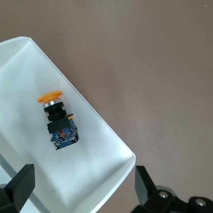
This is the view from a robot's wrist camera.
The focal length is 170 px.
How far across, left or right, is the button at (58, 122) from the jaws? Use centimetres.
Should be 4cm left.

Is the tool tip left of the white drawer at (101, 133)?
yes

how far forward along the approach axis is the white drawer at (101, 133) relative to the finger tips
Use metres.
0.10m or so.

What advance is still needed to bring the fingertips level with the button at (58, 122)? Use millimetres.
Roughly 87mm.

